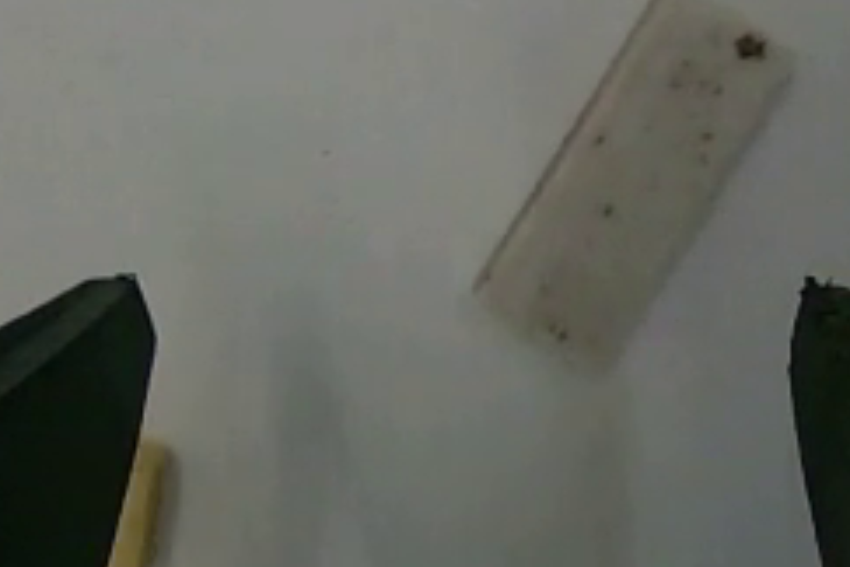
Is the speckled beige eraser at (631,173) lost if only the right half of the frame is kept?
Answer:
no
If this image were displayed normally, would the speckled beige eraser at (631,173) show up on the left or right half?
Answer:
right
